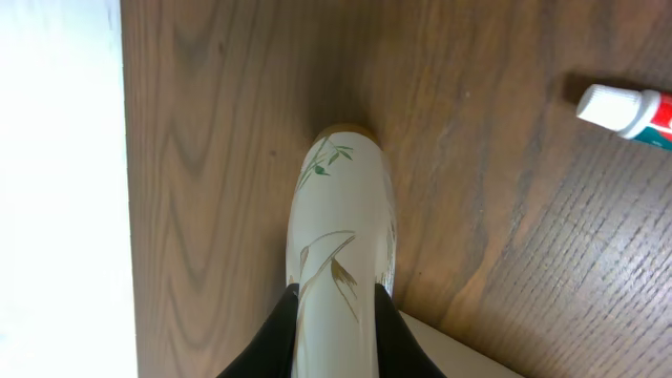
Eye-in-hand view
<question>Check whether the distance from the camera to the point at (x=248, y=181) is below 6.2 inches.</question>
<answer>No.</answer>
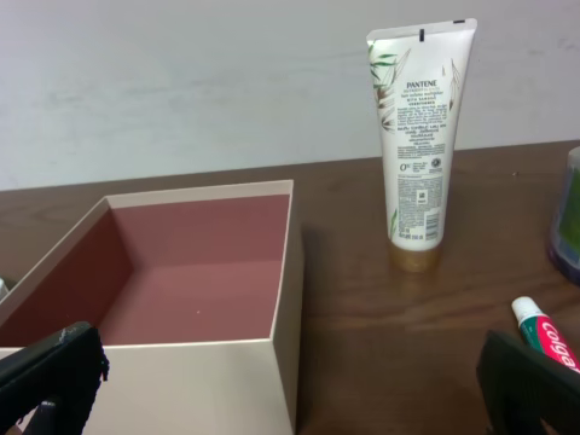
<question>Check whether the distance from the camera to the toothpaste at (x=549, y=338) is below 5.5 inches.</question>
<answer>No.</answer>
